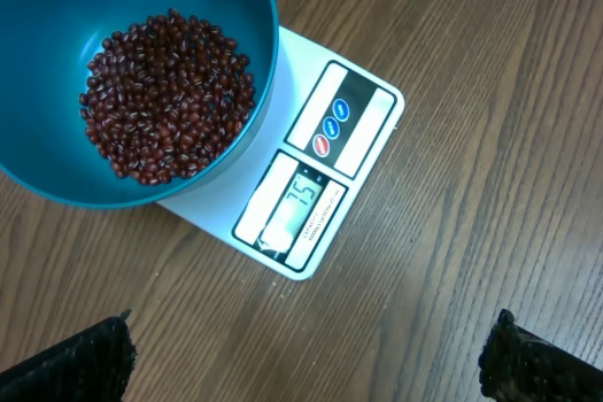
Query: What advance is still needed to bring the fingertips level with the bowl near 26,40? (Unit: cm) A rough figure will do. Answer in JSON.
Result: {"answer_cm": 17}
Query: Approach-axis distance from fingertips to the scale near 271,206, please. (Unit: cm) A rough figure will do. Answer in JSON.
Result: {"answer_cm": 16}
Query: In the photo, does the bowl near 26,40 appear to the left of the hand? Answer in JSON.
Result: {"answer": true}
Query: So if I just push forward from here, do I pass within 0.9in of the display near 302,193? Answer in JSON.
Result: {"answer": false}
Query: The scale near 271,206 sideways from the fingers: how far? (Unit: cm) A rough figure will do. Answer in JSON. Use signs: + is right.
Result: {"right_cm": -3}
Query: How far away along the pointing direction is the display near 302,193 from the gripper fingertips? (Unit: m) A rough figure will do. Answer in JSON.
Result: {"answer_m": 0.16}
